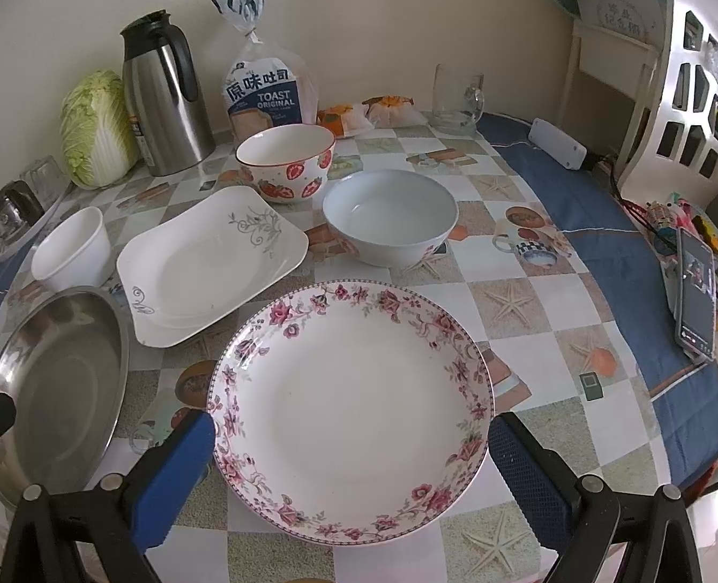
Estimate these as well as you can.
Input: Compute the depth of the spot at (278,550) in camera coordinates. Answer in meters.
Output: 0.148m.
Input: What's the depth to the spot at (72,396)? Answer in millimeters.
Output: 206mm.
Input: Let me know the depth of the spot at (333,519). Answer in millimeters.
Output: 154mm.
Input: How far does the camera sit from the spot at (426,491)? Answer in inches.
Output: 6.5in.
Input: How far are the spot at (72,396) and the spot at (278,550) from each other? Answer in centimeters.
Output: 23.5cm.
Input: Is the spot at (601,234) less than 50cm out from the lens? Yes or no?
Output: Yes.
